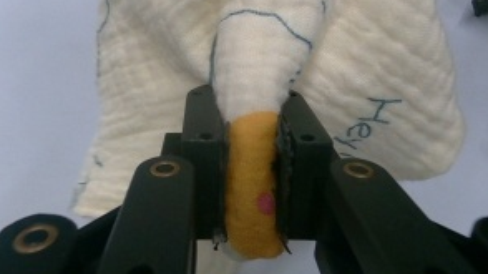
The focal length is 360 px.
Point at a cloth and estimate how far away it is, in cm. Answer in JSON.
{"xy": [263, 10], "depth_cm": 10.1}
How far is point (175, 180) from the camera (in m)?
0.074
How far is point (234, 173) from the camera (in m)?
0.095
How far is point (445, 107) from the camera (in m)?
0.130
